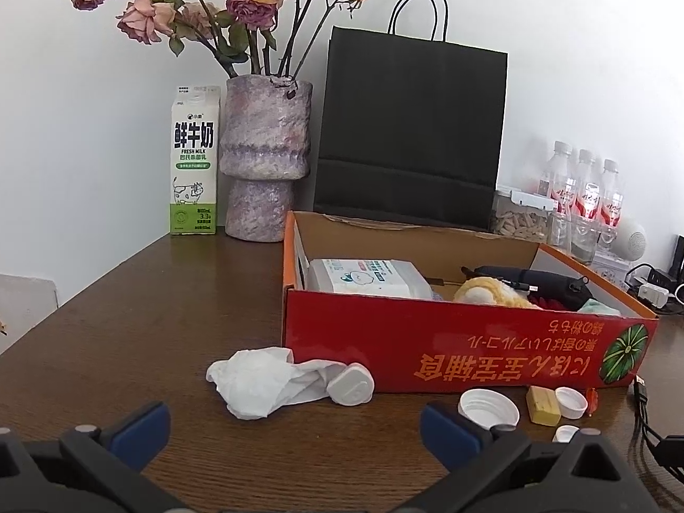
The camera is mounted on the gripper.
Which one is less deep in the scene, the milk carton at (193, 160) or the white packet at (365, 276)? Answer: The white packet.
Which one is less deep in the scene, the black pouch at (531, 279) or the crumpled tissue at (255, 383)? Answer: The crumpled tissue.
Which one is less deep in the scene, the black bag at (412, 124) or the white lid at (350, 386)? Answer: The white lid.
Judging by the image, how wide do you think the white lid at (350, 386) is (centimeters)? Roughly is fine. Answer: Approximately 3 cm.
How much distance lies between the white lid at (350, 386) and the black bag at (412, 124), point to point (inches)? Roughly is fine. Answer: Approximately 16 in.
